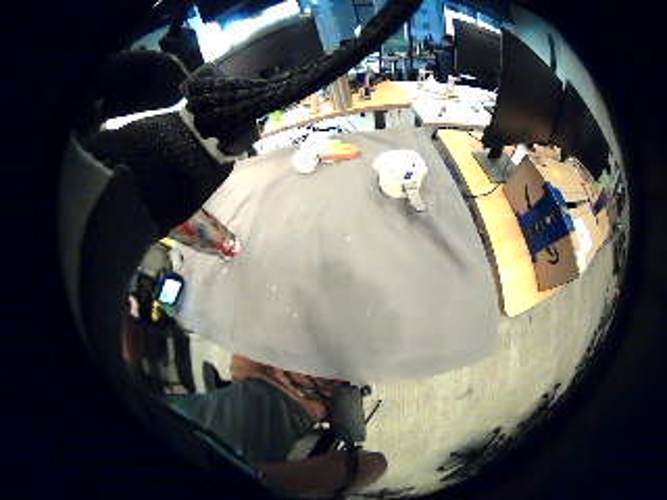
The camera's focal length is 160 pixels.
pixel (376, 182) depth estimate (cm) ... 46.0
line length pixel (209, 269) to pixel (376, 182) (cm) ... 61.9
pixel (359, 273) z-depth (cm) ... 35.2
real distance pixel (294, 355) to pixel (407, 167) (cm) ... 55.7
pixel (294, 355) distance from viewpoint (cm) ... 29.5
